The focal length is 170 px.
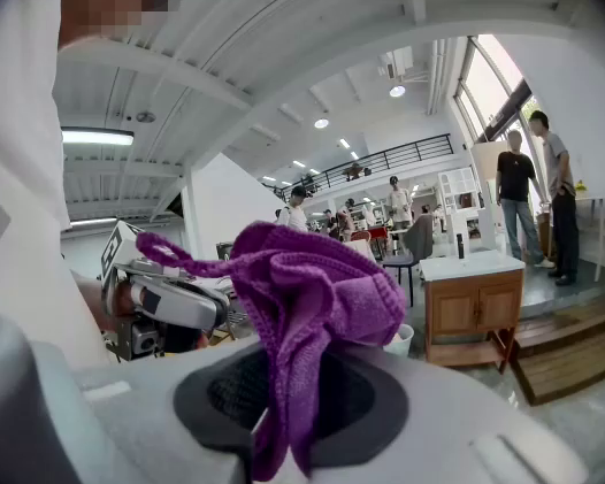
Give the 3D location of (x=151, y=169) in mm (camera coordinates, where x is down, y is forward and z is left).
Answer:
(-1310, 2351, 2661)

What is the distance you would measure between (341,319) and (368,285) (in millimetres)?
23

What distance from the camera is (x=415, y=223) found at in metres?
1.397

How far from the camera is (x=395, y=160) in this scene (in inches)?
237.50

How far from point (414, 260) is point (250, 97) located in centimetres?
253.8

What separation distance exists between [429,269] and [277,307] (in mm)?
1318

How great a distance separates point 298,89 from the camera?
60.53 inches

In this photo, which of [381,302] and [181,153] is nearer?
[381,302]

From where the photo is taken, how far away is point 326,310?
0.079m

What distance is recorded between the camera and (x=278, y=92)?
154.2 cm

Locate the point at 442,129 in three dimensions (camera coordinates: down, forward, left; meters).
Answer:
(-4.323, 4.931, -5.332)

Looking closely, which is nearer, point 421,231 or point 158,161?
point 421,231

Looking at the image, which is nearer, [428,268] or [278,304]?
[278,304]

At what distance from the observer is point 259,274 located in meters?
0.089

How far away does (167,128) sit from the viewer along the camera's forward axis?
68.84 inches

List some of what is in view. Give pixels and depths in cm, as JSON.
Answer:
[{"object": "cloth", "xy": [318, 291], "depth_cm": 8.3}]

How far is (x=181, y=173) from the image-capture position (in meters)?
2.822
